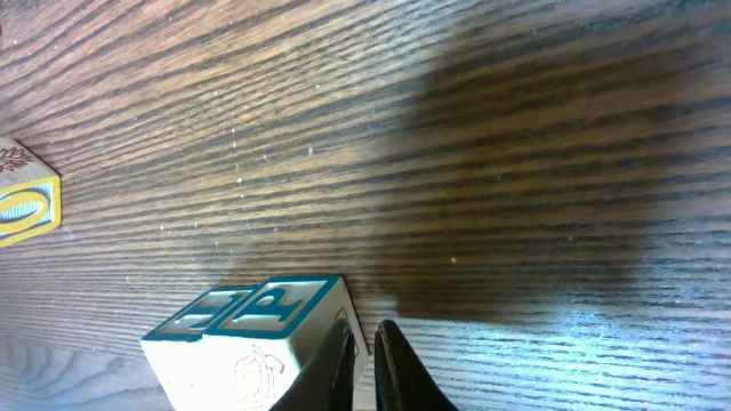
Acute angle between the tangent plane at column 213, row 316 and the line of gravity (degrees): 1°
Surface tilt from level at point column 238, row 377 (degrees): 3°
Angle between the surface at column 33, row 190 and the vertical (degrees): 2°
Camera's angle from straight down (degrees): 32°
